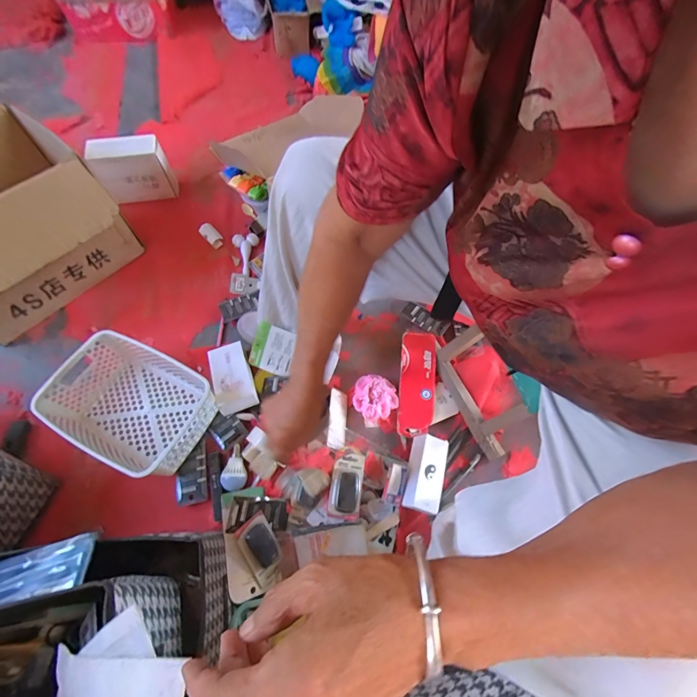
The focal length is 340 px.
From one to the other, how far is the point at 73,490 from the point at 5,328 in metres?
0.403

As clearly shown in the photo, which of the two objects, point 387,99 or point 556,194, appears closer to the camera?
point 556,194

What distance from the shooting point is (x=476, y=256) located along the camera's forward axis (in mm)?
257

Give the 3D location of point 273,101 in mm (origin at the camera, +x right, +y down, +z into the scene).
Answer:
(-278, -920, 1270)

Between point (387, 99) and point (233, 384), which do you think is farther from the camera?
point (233, 384)

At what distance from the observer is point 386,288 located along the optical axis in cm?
47.1

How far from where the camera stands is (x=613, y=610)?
0.531ft

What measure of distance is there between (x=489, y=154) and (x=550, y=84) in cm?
6.5

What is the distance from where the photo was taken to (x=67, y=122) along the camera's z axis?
42.54 inches

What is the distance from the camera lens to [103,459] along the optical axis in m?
0.558

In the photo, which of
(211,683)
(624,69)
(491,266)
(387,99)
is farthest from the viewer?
(491,266)

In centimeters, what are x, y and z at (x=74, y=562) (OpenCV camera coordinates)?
(-32.6, 25.5, 40.5)

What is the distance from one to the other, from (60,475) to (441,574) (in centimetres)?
77.4

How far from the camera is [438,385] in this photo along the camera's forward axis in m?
0.732

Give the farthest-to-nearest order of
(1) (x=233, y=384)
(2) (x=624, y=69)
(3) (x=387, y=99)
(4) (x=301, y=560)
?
(1) (x=233, y=384) > (4) (x=301, y=560) > (3) (x=387, y=99) > (2) (x=624, y=69)

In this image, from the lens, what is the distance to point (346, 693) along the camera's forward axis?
0.143 meters

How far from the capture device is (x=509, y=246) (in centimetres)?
22.6

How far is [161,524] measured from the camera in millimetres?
627

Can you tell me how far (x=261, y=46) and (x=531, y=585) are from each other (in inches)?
76.49

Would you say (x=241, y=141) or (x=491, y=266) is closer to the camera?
(x=491, y=266)

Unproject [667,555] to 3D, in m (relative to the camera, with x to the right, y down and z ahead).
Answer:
(0.156, 0.101, 0.166)

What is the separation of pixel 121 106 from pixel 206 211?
0.829 metres

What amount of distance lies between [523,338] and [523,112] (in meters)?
0.153
